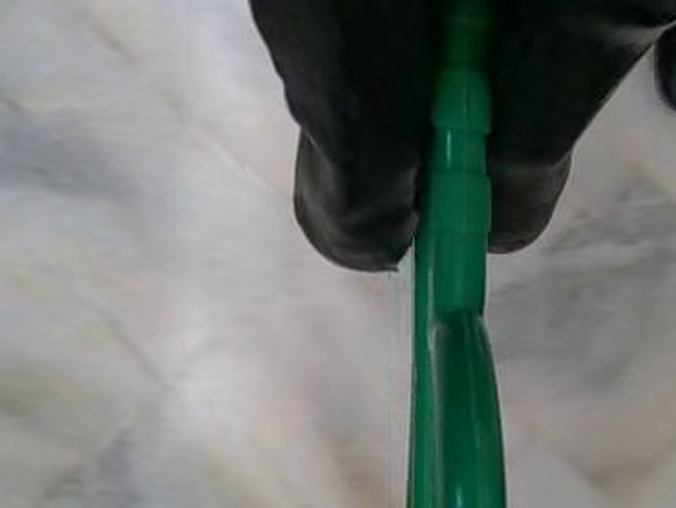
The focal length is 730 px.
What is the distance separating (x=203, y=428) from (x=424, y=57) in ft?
2.25

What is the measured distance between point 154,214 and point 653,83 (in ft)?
1.52

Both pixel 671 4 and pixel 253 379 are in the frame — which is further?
pixel 253 379

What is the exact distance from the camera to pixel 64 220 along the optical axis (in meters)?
0.70

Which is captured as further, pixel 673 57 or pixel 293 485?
pixel 293 485

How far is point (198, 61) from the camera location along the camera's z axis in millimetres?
671

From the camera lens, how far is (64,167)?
699mm

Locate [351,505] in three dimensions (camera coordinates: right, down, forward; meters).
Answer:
(0.014, 0.245, 0.700)

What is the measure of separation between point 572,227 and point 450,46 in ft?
2.00

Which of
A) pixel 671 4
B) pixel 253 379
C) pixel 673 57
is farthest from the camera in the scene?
pixel 253 379

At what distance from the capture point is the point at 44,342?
72.3 cm

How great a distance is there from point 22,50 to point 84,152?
10.3 cm

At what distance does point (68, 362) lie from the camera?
720 mm

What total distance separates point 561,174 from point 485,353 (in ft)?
0.09

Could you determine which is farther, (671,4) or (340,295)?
(340,295)

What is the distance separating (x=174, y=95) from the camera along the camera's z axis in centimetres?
67.7

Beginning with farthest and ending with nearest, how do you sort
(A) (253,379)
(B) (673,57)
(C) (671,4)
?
(A) (253,379)
(B) (673,57)
(C) (671,4)

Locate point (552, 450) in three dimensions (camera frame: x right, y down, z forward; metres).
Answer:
(0.205, 0.187, 0.667)

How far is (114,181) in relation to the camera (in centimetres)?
69.3

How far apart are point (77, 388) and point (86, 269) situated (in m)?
0.12

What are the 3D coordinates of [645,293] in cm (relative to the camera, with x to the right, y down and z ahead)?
(28.3, 3.6, 63.9)

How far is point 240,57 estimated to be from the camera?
0.67 m

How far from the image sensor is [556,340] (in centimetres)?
65.3
